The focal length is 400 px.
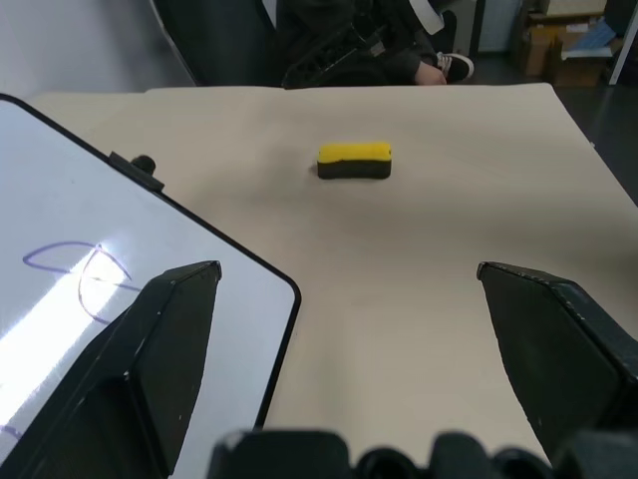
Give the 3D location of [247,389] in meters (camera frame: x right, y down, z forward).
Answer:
(-0.034, 0.071, 0.187)

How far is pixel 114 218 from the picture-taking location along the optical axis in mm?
199

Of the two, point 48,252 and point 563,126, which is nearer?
point 48,252

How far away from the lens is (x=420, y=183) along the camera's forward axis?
0.365 meters

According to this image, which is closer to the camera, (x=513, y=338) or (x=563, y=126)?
(x=513, y=338)

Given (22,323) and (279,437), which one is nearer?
(279,437)

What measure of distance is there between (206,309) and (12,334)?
4.13 inches

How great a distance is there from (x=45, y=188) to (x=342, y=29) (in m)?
0.209

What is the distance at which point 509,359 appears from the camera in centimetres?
8.8

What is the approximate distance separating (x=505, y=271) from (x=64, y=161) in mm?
212

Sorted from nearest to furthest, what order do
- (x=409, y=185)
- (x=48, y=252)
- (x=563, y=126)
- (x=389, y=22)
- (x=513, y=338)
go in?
1. (x=513, y=338)
2. (x=48, y=252)
3. (x=389, y=22)
4. (x=409, y=185)
5. (x=563, y=126)

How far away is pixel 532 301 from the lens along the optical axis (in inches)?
3.12

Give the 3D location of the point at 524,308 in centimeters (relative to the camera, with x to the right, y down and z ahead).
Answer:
(4.3, 1.4, 8.2)

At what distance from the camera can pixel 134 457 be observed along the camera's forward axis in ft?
0.206

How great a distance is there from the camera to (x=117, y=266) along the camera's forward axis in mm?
185

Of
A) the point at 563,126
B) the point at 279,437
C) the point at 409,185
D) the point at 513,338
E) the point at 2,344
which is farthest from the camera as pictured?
the point at 563,126

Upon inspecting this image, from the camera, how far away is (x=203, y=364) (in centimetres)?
9.0

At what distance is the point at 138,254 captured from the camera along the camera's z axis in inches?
7.66

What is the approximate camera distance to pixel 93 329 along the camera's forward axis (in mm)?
163

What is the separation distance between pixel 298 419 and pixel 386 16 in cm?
25.4

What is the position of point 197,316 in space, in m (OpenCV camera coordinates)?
(-0.026, 0.016, 0.085)

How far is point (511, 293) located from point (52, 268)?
177 mm

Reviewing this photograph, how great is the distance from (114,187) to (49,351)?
94 mm
